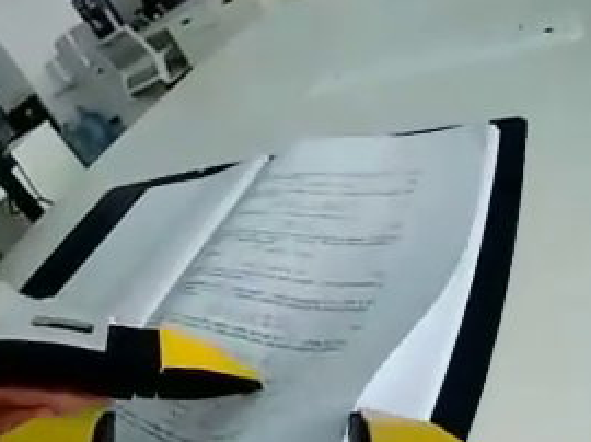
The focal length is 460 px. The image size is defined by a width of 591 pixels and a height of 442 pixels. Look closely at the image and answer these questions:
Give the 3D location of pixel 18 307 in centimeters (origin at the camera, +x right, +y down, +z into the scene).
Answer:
(-11.5, 3.7, 16.7)

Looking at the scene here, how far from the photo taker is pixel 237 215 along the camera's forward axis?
1.057 ft

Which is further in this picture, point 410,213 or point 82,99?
point 82,99

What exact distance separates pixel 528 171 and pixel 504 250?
0.060 meters

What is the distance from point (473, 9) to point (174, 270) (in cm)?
42.1

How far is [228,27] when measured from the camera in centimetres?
265.4

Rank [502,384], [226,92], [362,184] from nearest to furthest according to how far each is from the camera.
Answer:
[502,384] < [362,184] < [226,92]

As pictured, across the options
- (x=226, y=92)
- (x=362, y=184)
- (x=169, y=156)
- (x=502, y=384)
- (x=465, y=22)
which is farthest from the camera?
(x=226, y=92)

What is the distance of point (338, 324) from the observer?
20.9 cm

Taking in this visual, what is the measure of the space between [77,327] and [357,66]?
402 millimetres

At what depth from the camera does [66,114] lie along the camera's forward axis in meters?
3.946

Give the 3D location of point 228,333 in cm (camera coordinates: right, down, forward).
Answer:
(-3.4, 5.9, 23.5)

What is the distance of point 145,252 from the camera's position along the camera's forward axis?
0.364 m

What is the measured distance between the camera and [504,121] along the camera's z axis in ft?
0.908

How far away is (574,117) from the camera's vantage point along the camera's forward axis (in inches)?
9.66

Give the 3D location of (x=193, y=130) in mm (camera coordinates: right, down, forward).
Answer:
(-131, -119, 585)

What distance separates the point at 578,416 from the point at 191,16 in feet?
10.113

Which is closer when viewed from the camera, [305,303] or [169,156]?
[305,303]

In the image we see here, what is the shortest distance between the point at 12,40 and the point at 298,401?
4697mm

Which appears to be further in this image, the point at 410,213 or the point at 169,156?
the point at 169,156

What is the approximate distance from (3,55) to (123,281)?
450.2cm

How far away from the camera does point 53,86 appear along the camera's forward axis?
12.743 feet

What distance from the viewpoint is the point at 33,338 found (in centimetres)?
16.0
